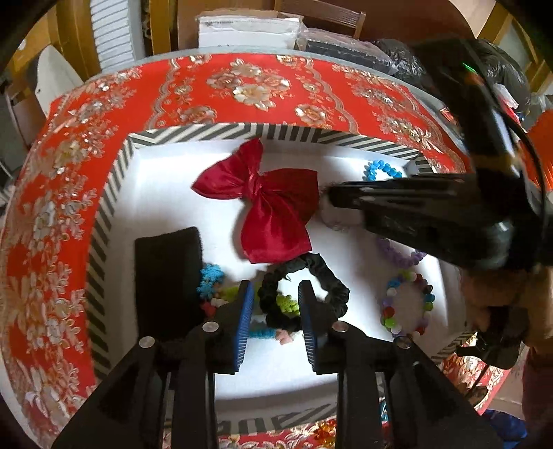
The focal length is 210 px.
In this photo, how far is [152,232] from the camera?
5.91 inches

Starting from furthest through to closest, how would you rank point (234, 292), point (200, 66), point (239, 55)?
point (239, 55), point (200, 66), point (234, 292)

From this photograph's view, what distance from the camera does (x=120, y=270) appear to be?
130 mm

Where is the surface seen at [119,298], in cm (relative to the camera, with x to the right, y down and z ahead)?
(-11.8, 5.0, 12.2)

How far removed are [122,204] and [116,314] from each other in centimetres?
8.8

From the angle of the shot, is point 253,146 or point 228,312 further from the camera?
point 253,146

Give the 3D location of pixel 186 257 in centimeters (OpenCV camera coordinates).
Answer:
(-5.7, 1.6, 12.5)

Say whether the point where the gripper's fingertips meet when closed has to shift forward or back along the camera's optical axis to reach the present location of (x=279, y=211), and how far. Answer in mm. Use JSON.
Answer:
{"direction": "forward", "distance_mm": 25}

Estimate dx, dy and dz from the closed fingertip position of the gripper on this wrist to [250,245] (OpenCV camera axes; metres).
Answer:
(-0.018, -0.026, 0.014)

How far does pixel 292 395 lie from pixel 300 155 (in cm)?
21.5

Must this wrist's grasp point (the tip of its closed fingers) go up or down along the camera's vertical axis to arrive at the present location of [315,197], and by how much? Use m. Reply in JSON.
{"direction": "up", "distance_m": 0.061}

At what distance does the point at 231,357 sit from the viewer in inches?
2.63

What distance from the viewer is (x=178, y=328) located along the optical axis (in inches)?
4.18

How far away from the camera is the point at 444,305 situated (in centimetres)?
17.0

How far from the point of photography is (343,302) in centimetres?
15.0

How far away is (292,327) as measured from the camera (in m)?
0.128

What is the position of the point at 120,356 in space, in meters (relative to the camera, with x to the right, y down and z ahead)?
(-0.113, 0.089, 0.102)

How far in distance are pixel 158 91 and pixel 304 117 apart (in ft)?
0.730

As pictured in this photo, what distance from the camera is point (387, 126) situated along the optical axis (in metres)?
0.282

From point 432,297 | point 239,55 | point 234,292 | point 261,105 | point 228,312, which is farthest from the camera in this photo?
point 239,55

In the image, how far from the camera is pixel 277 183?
159 millimetres

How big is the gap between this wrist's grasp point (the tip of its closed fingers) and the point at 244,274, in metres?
0.032

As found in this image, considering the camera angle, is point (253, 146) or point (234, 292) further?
point (253, 146)

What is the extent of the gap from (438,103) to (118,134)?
0.881m

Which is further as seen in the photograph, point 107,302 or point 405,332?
point 405,332

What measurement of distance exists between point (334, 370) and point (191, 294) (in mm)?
95
